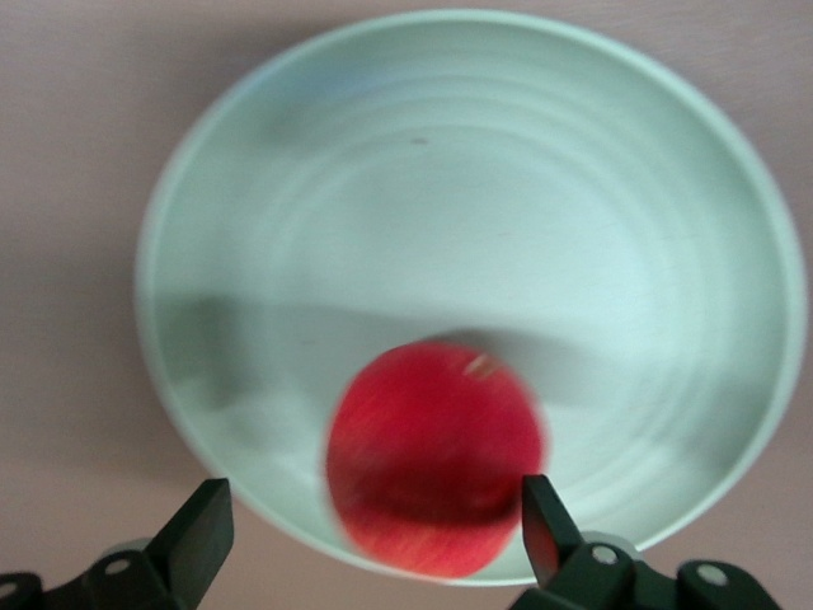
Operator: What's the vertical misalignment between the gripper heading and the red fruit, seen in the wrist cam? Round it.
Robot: 0.02m up
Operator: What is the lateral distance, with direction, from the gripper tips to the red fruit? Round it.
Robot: 0.02m to the right
